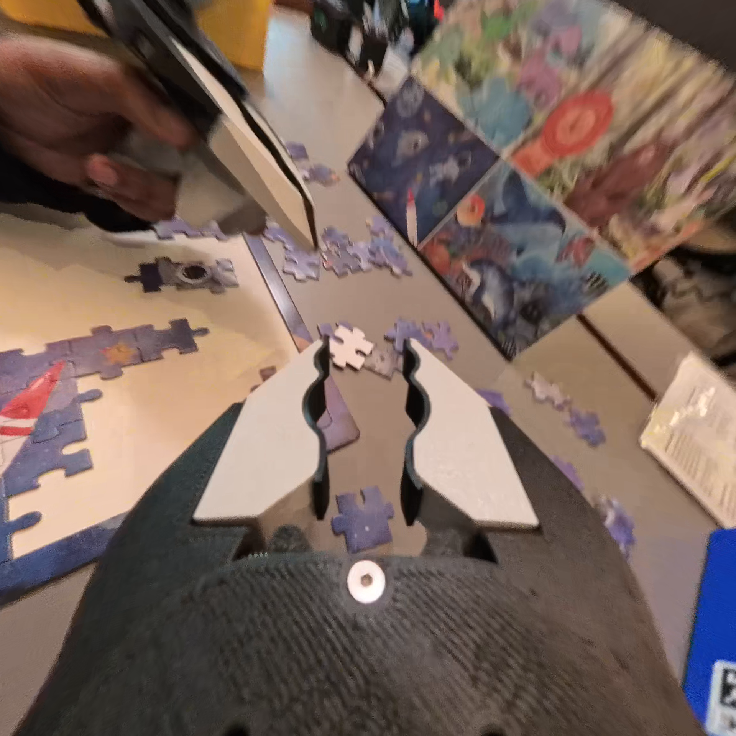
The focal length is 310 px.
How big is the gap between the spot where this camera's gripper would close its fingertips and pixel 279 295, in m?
0.13

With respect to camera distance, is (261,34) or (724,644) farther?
(261,34)

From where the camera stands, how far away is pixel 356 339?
24.9 cm

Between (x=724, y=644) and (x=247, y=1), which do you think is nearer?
(x=724, y=644)

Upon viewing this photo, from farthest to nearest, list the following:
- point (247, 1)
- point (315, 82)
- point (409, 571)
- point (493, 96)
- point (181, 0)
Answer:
point (315, 82), point (247, 1), point (493, 96), point (181, 0), point (409, 571)

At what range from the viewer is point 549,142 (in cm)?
26.3

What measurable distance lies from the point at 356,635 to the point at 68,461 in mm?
186

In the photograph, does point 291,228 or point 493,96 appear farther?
point 493,96

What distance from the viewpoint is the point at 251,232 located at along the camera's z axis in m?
0.20

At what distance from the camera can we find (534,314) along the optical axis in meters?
0.28

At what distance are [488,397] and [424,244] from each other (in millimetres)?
175

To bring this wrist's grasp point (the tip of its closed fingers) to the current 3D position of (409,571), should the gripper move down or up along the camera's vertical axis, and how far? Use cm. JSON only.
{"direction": "down", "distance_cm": 4.8}

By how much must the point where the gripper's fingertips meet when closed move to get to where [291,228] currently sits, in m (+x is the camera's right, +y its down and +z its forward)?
(-0.038, -0.055, 0.001)

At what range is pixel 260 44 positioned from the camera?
418mm

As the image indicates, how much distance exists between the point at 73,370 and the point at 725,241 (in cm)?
46.2

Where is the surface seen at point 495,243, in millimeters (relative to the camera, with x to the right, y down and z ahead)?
(120, -117, 291)

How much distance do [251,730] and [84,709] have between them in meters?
0.02

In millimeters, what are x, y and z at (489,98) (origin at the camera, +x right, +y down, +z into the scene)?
(113, -250, 286)

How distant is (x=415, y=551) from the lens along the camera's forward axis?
18.4 cm

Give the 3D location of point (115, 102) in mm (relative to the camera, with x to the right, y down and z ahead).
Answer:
(-118, -124, 144)

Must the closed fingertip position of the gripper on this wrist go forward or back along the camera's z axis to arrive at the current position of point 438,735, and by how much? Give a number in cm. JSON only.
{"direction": "back", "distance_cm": 11.6}

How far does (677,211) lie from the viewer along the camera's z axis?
0.22 meters

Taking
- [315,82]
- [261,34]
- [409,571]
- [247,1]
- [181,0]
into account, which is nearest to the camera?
[409,571]

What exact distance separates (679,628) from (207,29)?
747 mm

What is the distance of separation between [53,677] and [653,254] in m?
0.34

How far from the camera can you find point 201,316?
8.64 inches

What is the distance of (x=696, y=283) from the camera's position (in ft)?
7.81
